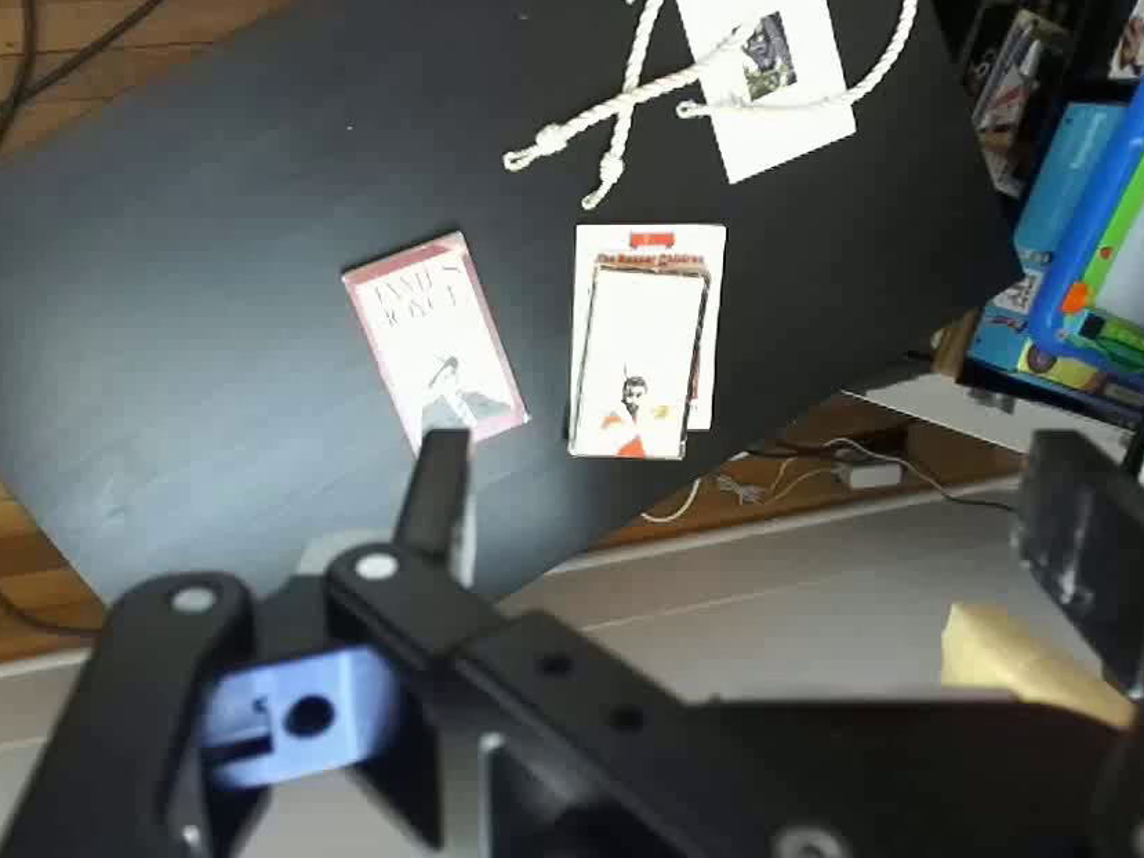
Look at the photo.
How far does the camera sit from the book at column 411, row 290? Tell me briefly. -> 86.3 centimeters or so.
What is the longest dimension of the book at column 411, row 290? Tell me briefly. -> 16.6 centimeters.
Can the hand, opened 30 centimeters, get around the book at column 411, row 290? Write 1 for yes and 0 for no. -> 1
